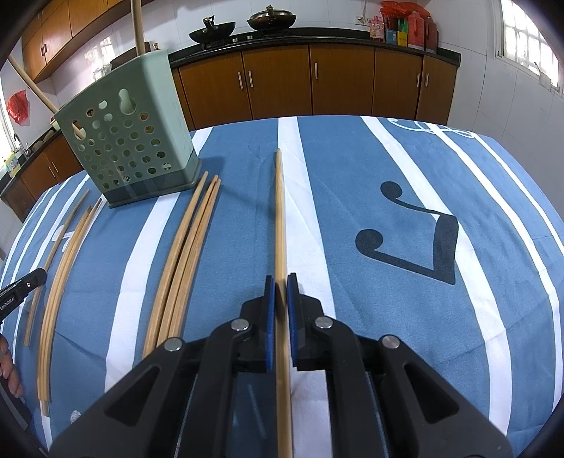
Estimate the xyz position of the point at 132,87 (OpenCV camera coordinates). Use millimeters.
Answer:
(-119, -114, 114)

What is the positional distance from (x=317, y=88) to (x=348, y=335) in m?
1.370

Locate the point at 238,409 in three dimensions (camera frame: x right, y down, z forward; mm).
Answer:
(-23, 95, 84)

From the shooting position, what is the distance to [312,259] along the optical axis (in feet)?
0.465

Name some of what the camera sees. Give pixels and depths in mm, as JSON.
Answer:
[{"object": "holder", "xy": [130, 141], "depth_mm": 154}]

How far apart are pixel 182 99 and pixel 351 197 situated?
1325mm

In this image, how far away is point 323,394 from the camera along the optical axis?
87 mm

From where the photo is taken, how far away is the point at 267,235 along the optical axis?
158mm

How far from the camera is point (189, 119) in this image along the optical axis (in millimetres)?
1150

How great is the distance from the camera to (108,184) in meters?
0.184

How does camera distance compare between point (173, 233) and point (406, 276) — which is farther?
point (173, 233)

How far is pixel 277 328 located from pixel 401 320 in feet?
0.244

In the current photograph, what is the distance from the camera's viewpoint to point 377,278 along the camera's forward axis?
127 millimetres

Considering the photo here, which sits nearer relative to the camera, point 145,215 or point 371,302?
point 371,302

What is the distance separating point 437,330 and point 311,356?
0.095 m

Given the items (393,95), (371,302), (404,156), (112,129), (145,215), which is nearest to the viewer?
(371,302)

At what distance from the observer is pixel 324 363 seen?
6.3cm

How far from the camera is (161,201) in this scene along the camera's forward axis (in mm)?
200
